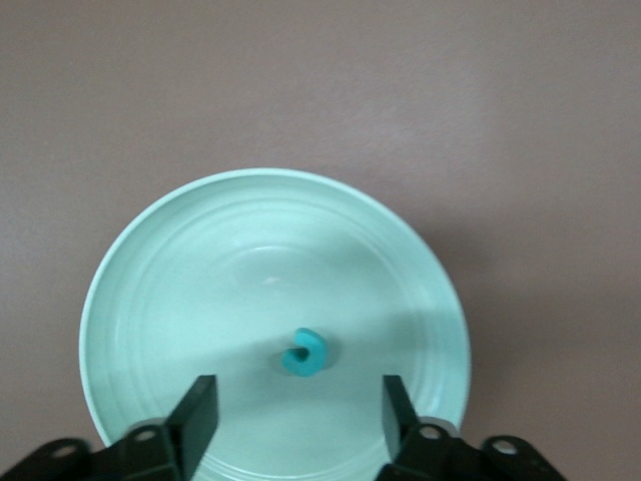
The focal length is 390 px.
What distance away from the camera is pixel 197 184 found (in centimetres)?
18.5

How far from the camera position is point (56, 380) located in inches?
9.01

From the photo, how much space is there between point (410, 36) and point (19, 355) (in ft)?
0.933

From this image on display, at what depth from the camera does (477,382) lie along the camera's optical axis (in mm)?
213

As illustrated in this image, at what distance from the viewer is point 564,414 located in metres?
0.211

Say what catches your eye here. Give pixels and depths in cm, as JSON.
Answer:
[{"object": "green plate", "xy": [151, 252], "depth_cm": 20.2}]

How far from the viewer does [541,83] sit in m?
0.195

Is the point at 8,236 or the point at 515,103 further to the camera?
the point at 8,236

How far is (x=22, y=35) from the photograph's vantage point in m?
0.209

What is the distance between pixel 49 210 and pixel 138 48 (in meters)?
0.103

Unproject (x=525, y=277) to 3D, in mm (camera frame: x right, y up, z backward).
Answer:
(107, -17, -205)

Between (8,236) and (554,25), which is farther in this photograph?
(8,236)

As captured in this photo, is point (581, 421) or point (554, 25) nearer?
point (554, 25)

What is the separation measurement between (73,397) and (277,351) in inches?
5.13

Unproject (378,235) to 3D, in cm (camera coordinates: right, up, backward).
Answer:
(2.7, 0.4, -19.2)

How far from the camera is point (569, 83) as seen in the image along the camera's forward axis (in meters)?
0.194

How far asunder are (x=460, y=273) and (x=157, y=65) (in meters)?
0.196

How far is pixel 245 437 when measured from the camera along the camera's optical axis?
0.702 feet
